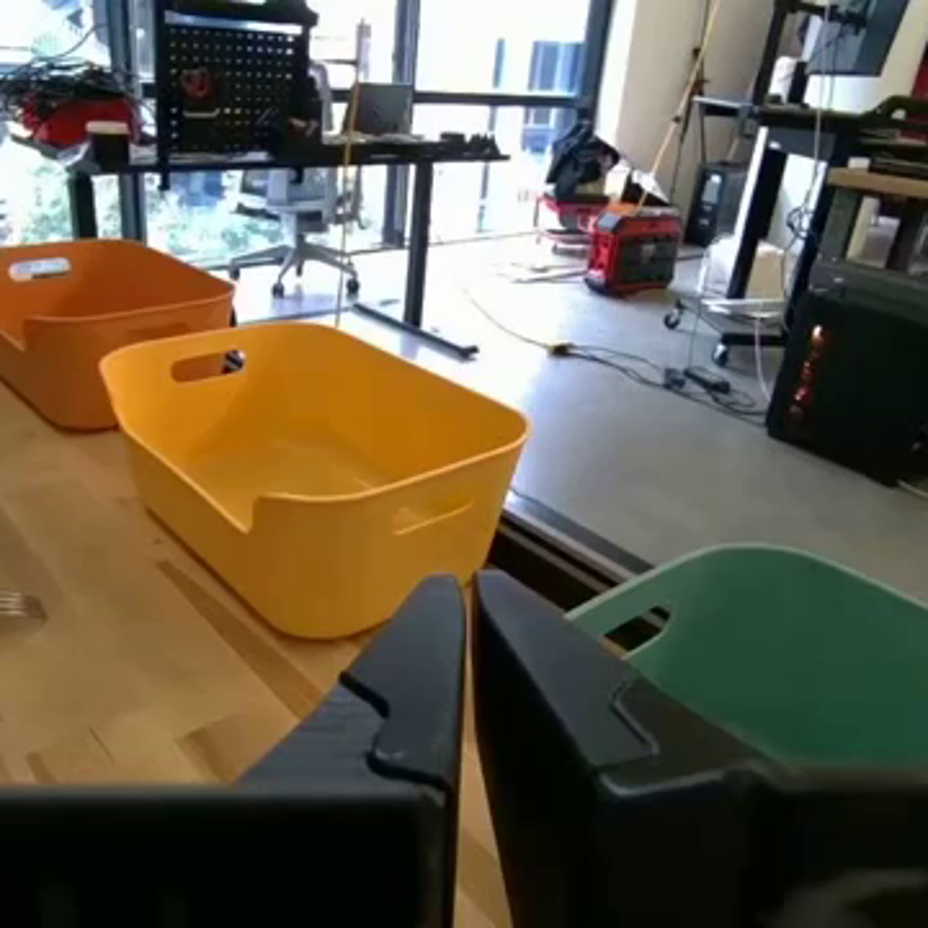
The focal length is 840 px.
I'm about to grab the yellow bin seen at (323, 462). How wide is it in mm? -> 211 millimetres wide.
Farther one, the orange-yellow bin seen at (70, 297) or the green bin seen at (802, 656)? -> That would be the orange-yellow bin.
